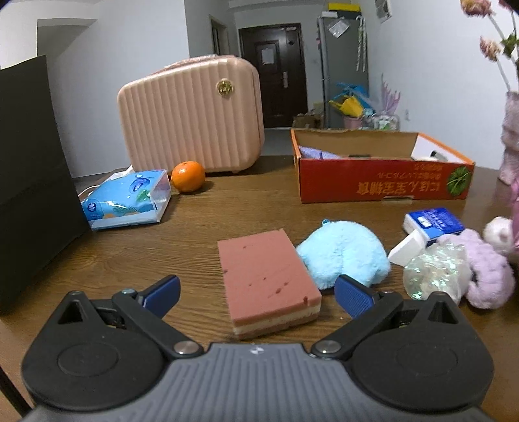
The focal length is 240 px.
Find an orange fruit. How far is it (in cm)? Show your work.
Pixel: (188, 176)
Edges: (171, 176), (205, 176)
Size in the image = 205 - 171 = 34 px
Actual size ≈ 6.3 cm
Distance from the camera = focal length × actual size / size in the image = 240 × 6.3 / 34 = 44.5 cm
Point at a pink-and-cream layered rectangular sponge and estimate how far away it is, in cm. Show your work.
Pixel: (271, 292)
Edges: (225, 291), (309, 275)
Size in the image = √((309 - 225)² + (291 - 275)²) = 86 px
Actual size ≈ 6.9 cm
Distance from the camera = focal length × actual size / size in the image = 240 × 6.9 / 86 = 19.3 cm
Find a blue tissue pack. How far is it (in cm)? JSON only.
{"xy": [136, 198], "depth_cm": 32.8}
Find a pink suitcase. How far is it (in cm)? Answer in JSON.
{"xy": [197, 109], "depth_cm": 42.1}
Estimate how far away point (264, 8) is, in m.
3.26
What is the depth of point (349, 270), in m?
0.20
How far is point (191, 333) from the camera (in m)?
0.19
